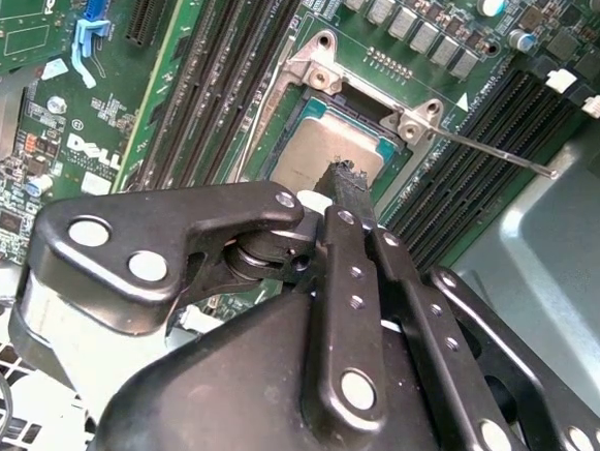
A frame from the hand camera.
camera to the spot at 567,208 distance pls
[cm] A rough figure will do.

18 cm

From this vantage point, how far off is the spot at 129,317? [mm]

66 mm

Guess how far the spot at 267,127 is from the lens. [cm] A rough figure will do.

19 cm

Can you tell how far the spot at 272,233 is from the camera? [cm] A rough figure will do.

11 cm

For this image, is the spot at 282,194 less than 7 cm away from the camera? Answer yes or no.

no

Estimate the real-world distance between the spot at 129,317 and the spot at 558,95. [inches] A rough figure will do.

7 in

